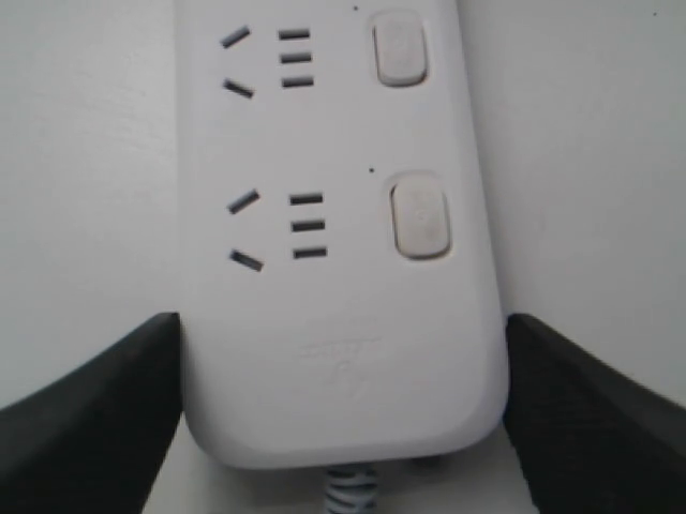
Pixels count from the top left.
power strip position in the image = (338, 268)
